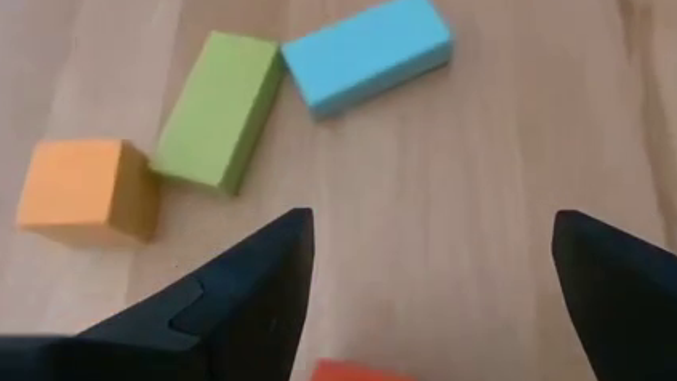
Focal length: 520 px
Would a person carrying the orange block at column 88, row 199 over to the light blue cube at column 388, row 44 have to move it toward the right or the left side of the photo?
Right.
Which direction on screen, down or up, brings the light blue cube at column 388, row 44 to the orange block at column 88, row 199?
Down.
